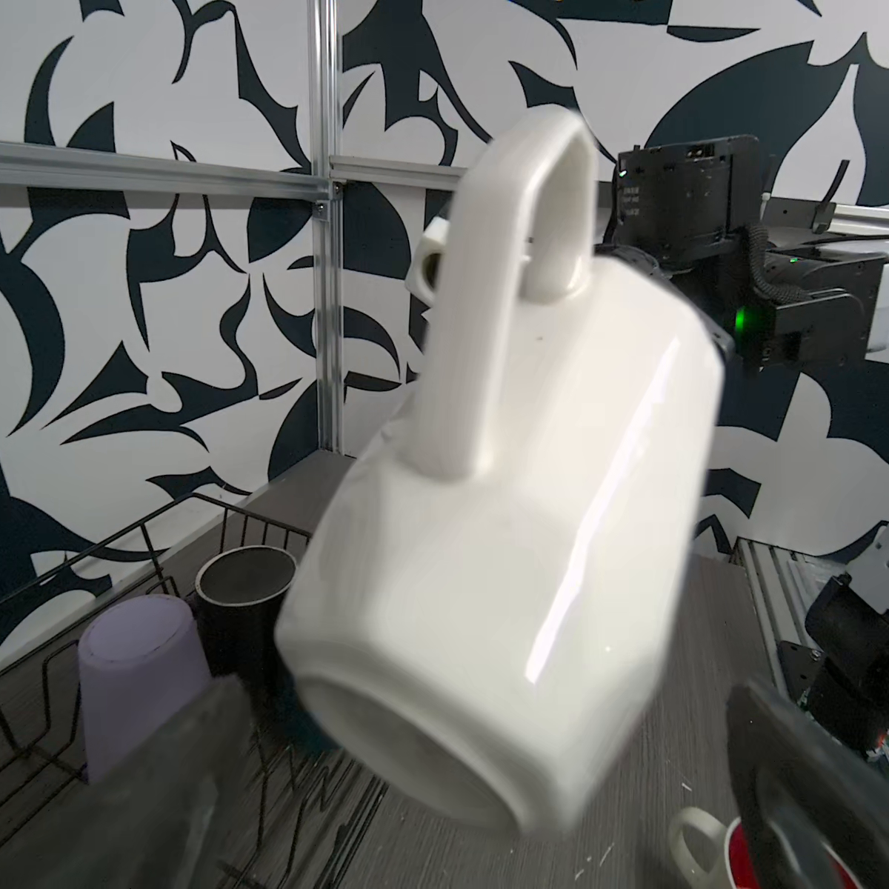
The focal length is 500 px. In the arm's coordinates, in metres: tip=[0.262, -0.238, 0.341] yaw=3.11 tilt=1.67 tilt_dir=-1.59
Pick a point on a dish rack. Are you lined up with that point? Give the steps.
Dish rack: pixel (307, 807)
Spot straight below the gripper: (477, 708)
Offset right in the picture ≈ -0.110 m
Offset up in the picture ≈ 0.189 m, ignoring height (the point only appears below the landing spot because of the viewpoint)
Picture right, in the arm's axes = (cos(yaw), sin(yaw)) = (cos(3.11), sin(3.11)) = (-1.000, 0.032)
Picture up, in the arm's axes = (-sin(yaw), cos(yaw)) = (-0.032, -1.000)
Move = offset right × picture right + offset up × picture up = -0.110 × (-1.000, 0.032) + 0.189 × (-0.032, -1.000) = (0.104, -0.193) m
New position = tip + move = (0.262, -0.238) + (0.104, -0.193) = (0.366, -0.431) m
Distance to move = √(0.104² + (-0.193)²) = 0.219 m
Lined up (within 0.02 m)? 0.219 ≥ 0.02, so no
